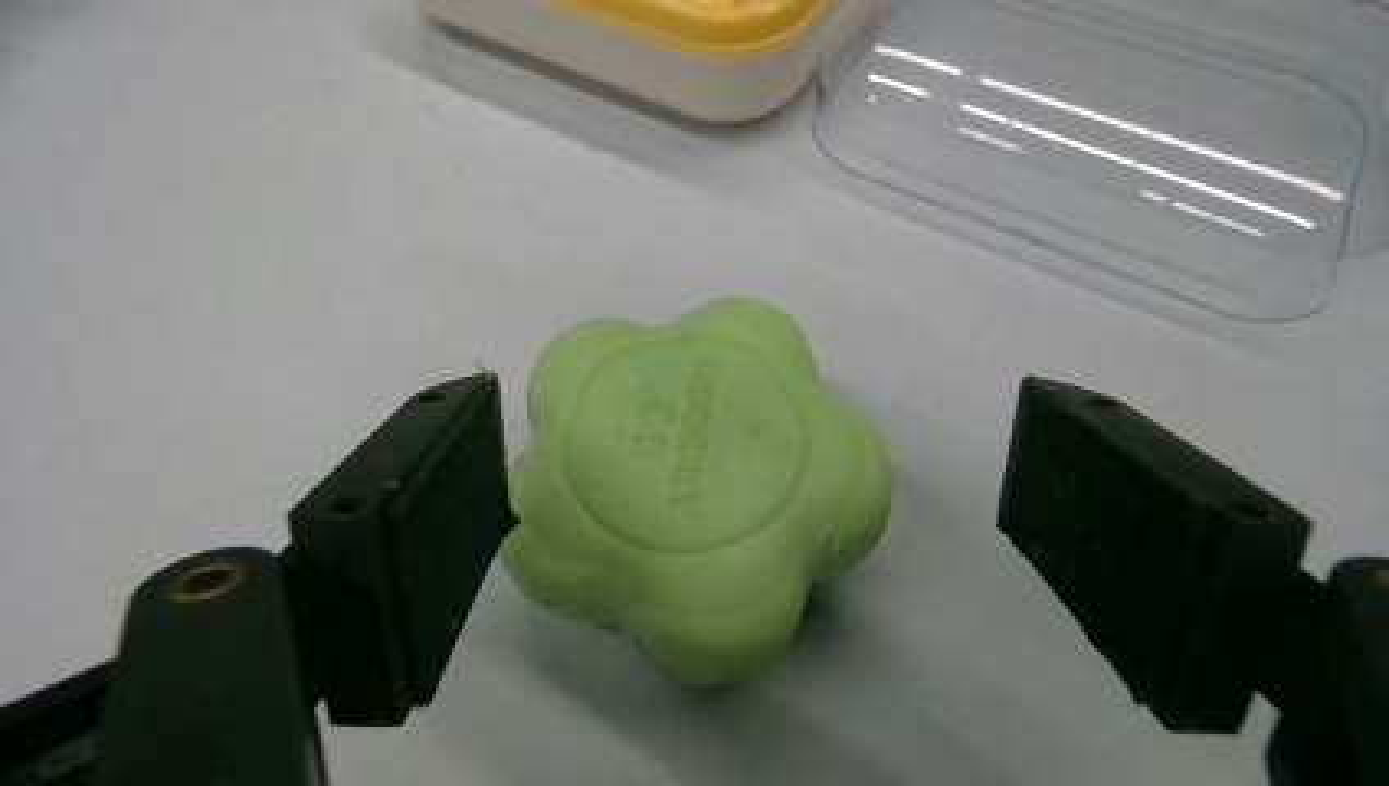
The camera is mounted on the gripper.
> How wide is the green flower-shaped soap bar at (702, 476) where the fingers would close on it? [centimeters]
6 cm
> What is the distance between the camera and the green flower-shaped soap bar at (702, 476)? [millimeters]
107 mm
